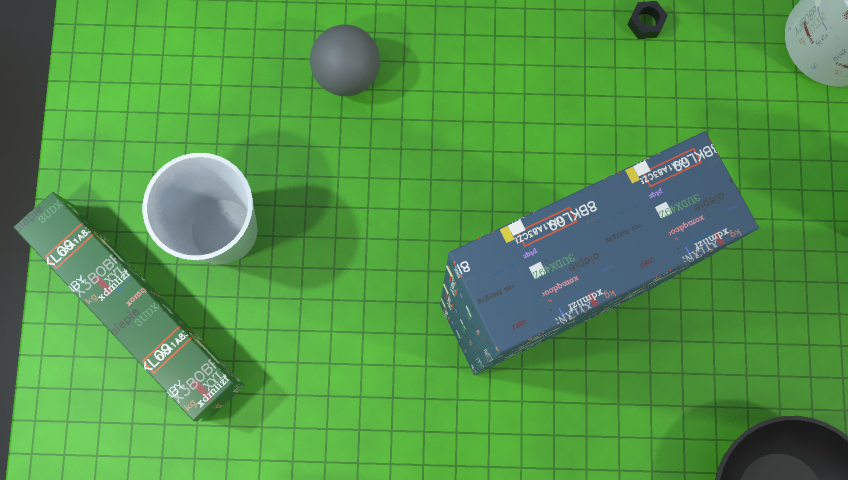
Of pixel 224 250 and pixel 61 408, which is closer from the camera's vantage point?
pixel 224 250

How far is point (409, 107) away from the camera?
29.51 inches

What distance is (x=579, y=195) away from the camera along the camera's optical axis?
49.9 cm

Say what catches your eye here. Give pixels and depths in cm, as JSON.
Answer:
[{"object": "ball", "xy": [345, 60], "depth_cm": 70.2}, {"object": "nut", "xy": [649, 10], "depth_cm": 75.8}]

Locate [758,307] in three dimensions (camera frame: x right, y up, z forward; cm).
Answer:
(25.3, -5.1, 72.1)

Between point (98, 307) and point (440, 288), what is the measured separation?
24.8 centimetres

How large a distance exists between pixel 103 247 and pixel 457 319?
0.856ft

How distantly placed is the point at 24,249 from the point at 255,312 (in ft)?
3.567

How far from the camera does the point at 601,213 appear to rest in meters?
0.497

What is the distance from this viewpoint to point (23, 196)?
65.58 inches

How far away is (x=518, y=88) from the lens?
75.3 cm

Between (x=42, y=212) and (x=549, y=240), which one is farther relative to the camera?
(x=42, y=212)

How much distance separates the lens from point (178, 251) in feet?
2.134

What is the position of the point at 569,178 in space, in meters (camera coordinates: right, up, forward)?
(0.113, 0.048, 0.739)

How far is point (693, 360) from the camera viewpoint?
2.341ft

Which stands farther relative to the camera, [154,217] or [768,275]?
[768,275]

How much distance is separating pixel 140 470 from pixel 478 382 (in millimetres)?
256

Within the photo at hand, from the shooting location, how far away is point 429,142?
74.4 cm
